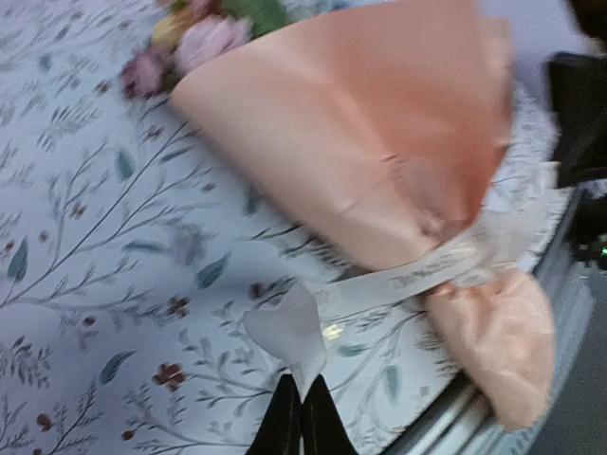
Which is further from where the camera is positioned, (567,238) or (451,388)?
(567,238)

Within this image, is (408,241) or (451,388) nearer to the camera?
(408,241)

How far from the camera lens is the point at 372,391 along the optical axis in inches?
8.32

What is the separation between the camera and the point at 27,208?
7.19 inches

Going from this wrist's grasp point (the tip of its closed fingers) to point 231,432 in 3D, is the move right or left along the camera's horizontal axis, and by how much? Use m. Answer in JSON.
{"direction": "left", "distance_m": 0.044}

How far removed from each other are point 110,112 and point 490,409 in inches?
17.01

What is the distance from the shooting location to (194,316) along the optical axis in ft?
0.648

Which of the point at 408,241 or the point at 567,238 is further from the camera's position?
the point at 567,238

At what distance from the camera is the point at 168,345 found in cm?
18.5

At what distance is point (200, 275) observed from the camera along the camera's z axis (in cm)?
20.9

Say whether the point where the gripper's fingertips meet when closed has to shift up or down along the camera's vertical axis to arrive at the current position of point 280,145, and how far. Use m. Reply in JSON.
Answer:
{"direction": "up", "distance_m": 0.099}

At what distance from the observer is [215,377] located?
0.610ft

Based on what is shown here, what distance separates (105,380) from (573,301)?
1.713 feet

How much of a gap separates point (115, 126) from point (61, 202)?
7.7cm

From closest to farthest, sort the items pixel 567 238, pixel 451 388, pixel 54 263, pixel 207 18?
pixel 54 263 → pixel 207 18 → pixel 451 388 → pixel 567 238

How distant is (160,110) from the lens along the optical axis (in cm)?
24.8

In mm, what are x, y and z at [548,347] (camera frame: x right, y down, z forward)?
(211, 106, 205)

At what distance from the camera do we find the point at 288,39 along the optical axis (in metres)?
0.198

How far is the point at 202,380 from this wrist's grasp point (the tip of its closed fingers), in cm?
11.9

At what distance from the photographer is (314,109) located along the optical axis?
0.206 meters

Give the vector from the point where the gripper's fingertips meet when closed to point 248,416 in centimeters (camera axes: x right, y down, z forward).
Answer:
(-3.4, 7.3, 8.8)

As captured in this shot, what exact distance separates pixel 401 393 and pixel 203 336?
153 millimetres

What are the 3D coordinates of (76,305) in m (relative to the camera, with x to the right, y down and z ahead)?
(-0.148, 0.054, 0.173)

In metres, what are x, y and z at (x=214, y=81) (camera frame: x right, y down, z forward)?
(-0.055, -0.091, 0.190)

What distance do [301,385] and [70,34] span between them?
1.297 ft

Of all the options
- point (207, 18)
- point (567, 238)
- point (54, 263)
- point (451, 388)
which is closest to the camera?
point (54, 263)

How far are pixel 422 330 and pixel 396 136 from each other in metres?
0.155
